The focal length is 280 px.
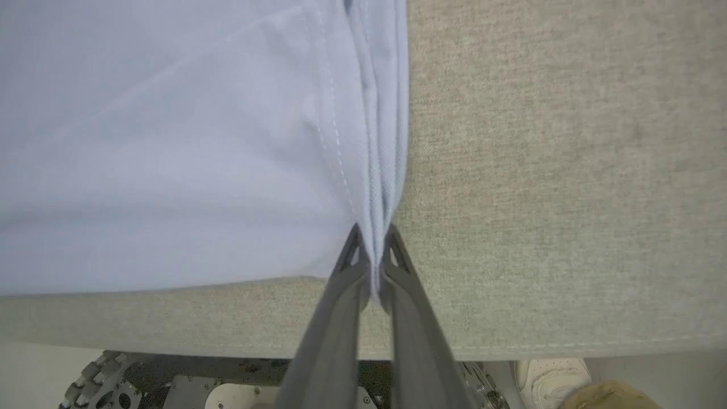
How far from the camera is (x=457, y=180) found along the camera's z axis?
0.350 ft

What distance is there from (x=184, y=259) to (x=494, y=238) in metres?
0.15

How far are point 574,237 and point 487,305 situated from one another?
0.05m

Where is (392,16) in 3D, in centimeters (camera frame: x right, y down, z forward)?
(1.0, -6.8, 10.0)

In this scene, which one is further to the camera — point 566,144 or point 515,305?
point 515,305

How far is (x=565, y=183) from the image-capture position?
3.99 inches

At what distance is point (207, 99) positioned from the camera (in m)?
0.12

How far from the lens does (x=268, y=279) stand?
0.453 feet

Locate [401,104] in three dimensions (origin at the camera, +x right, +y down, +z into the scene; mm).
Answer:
(14, -37, 104)

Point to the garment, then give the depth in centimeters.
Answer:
(171, 142), 12.5 centimeters

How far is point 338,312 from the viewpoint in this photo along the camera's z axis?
67 millimetres

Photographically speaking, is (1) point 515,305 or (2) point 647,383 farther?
(2) point 647,383

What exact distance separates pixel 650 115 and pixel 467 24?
7.1cm

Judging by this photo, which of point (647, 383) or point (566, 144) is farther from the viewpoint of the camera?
point (647, 383)

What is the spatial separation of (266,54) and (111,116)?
0.276ft

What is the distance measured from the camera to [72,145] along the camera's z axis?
0.13 metres

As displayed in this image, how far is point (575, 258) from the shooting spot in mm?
112

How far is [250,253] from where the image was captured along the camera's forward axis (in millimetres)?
135
